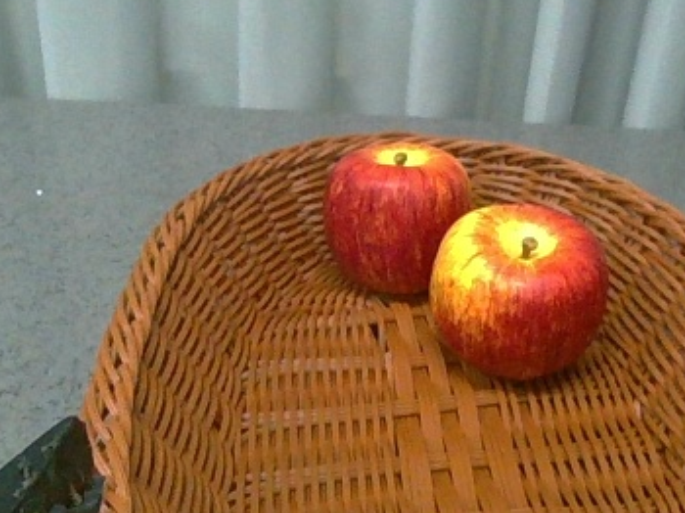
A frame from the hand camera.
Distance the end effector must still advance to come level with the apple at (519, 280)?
about 17.2 cm

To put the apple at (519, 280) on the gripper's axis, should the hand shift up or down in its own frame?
down

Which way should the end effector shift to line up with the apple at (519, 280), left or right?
right

